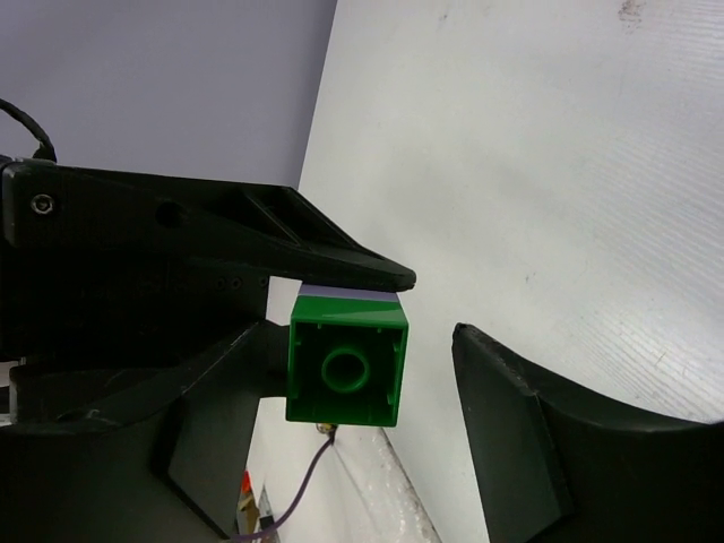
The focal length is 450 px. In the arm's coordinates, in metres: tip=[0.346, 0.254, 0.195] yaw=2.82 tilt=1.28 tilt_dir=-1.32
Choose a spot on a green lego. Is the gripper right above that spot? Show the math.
Green lego: pixel (347, 334)
Where the gripper would land: (674, 319)
Error right in the picture: about 0.021 m (as if seen from straight overhead; perspective puts the point's pixel left of the landing spot)
Error up in the picture: about 0.001 m
Picture right, in the arm's axes = (cos(yaw), sin(yaw)) = (cos(2.82), sin(2.82)) = (-0.949, 0.316)
Picture up, in the arm's axes = (-sin(yaw), cos(yaw)) = (-0.316, -0.949)
Move = error right * picture right + error up * picture up = 0.021 * (-0.949, 0.316) + 0.001 * (-0.316, -0.949) = (-0.020, 0.006) m
Target = tip + move = (0.346, 0.254) + (-0.020, 0.006) = (0.326, 0.260) m
Distance to move = sqrt((-0.020)^2 + 0.006^2) = 0.021 m
Lined up (within 0.02 m)? 0.021 >= 0.02, so no
